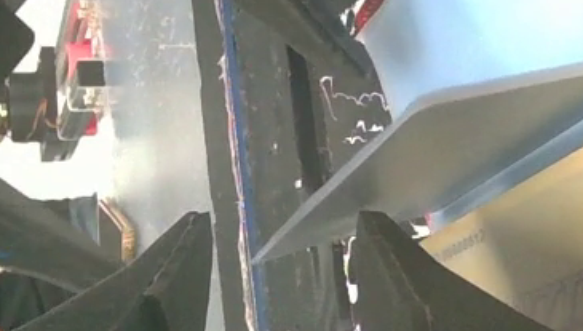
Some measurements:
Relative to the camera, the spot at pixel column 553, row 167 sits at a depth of 5.2 inches.
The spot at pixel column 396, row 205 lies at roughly 6.3 inches from the camera.
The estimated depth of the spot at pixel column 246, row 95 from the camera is 13.8 inches.
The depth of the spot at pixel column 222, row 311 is 15.7 inches.
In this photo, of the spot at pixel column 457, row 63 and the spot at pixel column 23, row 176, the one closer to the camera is the spot at pixel column 457, row 63.
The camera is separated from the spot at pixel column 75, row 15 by 33.3 inches.
